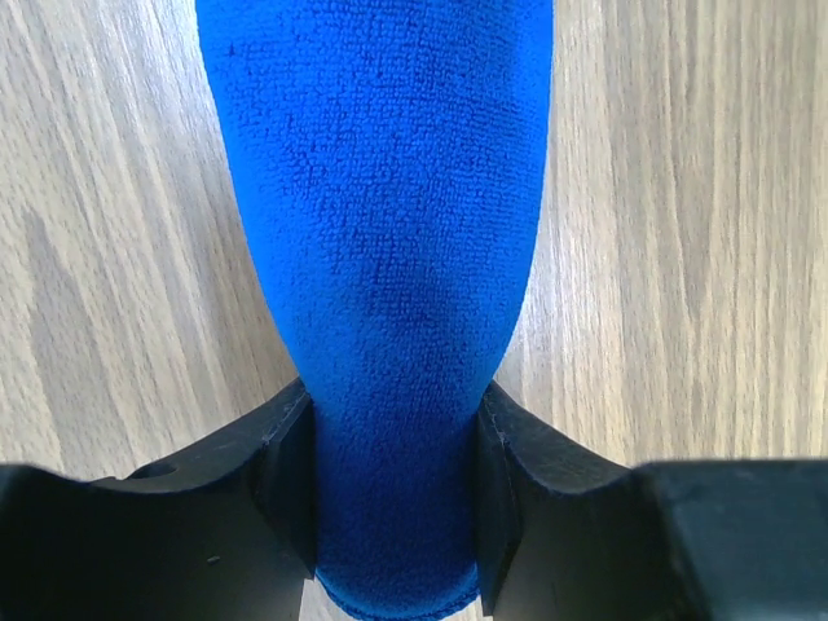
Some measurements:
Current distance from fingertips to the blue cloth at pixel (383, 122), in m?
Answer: 0.080
